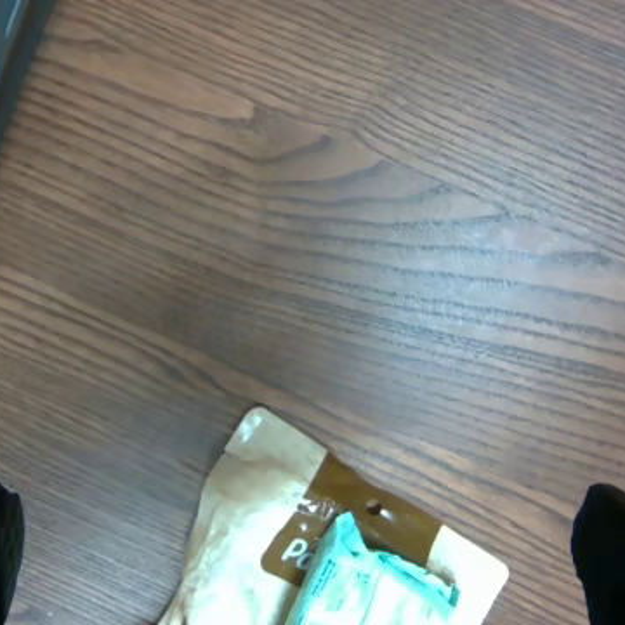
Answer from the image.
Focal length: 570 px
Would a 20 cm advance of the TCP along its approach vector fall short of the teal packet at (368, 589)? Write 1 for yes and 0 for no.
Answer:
0
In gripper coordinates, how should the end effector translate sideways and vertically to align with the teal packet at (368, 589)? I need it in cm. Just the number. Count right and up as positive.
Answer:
+3.7, -14.6
